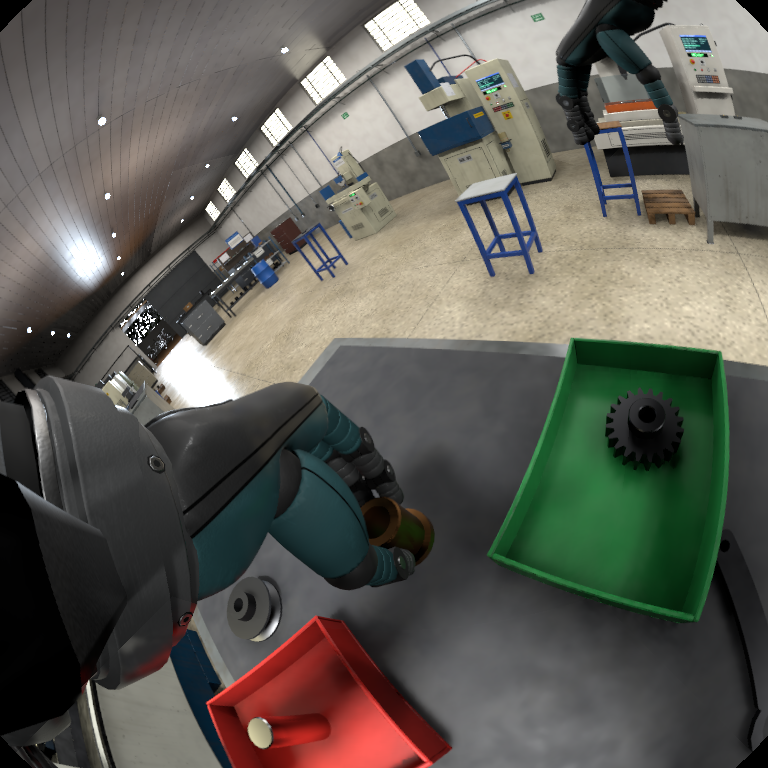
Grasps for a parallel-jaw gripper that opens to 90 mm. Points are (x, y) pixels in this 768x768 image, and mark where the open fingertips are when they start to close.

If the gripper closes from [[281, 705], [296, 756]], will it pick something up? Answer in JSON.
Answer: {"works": true}

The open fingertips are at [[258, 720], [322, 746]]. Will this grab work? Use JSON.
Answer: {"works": true}

